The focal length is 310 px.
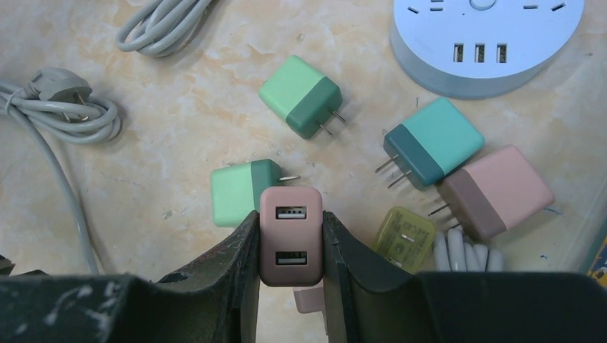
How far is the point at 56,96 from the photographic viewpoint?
0.235m

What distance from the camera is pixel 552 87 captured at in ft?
0.655

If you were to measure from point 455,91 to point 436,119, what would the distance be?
3.3cm

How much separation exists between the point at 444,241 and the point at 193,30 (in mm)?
255

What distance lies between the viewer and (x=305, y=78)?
0.210m

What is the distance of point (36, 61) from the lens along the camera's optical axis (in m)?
0.307

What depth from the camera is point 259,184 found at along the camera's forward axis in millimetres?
202

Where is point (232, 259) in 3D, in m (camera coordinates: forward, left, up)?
(0.086, 0.020, -0.024)

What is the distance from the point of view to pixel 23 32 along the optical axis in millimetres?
319

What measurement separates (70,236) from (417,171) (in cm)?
28.1

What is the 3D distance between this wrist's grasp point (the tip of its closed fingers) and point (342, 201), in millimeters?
73

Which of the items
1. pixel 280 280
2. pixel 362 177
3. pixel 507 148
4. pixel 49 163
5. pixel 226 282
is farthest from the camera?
pixel 49 163

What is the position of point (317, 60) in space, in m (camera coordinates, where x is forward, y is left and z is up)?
(0.240, -0.011, 0.088)

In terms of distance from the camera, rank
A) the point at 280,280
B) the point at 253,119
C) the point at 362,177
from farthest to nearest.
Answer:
the point at 253,119, the point at 362,177, the point at 280,280

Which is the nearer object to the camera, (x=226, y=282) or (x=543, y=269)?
(x=226, y=282)

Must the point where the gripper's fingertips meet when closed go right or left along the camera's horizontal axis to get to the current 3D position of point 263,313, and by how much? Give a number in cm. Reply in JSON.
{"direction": "left", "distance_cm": 2.4}

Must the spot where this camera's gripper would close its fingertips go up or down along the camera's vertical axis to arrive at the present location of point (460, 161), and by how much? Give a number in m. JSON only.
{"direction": "up", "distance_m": 0.027}

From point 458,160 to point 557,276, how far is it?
6.23 inches

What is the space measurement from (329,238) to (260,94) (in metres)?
0.143

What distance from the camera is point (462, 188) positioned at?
0.576ft

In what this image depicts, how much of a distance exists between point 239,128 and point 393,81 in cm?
12.1

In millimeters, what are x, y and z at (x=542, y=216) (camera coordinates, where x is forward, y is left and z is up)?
(187, -146, -26)

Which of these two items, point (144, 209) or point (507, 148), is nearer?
point (507, 148)

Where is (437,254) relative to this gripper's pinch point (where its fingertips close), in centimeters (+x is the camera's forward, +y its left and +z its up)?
(1.0, -7.3, -2.1)

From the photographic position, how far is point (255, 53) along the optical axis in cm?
25.3

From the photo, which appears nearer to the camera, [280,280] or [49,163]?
[280,280]

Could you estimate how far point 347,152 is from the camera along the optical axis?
0.725ft
